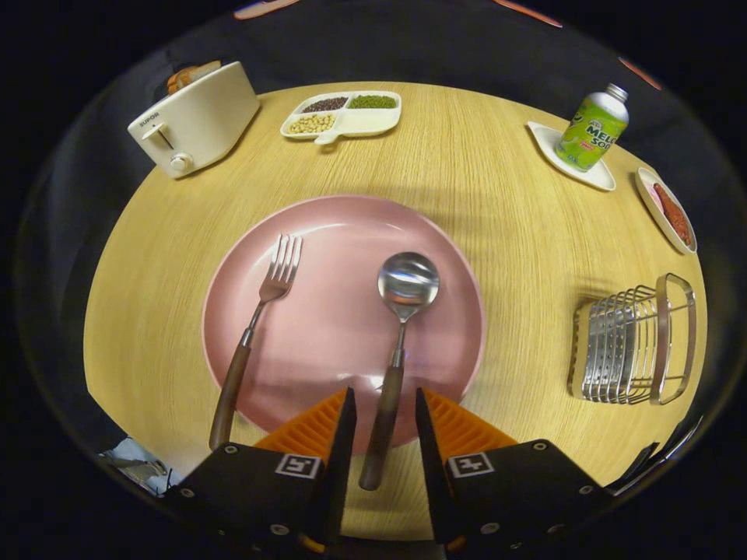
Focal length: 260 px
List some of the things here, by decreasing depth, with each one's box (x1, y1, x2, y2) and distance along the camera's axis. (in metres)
white divided dish: [280, 90, 402, 145]; 0.256 m
fork with wooden handle: [209, 234, 302, 451]; 0.190 m
pink plate: [202, 195, 486, 454]; 0.183 m

